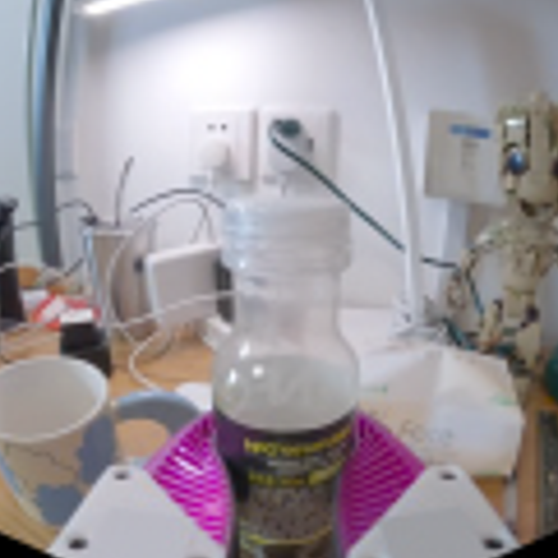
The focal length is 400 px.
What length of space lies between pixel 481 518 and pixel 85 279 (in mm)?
588

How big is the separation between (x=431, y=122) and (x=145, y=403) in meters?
0.334

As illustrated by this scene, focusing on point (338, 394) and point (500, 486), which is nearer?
point (338, 394)

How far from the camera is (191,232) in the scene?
19.94 inches

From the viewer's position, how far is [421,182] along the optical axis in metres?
0.400

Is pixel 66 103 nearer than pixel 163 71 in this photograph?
No

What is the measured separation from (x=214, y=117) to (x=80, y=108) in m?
0.241

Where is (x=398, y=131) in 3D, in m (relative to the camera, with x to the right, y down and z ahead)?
(0.105, -0.127, 0.324)

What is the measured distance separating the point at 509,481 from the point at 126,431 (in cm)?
28.4

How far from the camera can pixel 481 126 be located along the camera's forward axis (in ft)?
1.080

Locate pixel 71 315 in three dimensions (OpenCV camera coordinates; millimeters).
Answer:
(-193, 37, 340)

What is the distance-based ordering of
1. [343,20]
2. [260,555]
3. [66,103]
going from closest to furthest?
[260,555] < [343,20] < [66,103]

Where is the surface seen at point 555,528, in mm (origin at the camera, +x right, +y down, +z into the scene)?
(173, 163, 165)

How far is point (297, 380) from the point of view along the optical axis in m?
0.100

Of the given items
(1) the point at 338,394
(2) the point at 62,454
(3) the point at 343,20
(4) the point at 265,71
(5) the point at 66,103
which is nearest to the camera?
(1) the point at 338,394

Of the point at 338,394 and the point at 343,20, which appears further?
the point at 343,20

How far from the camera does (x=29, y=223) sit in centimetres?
55.9

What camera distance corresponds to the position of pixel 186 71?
451 mm

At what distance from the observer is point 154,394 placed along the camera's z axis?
21.3 centimetres

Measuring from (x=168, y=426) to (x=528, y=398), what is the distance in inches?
12.13

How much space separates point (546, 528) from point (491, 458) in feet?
0.230

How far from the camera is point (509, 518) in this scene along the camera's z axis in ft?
0.614

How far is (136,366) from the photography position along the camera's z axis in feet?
1.224
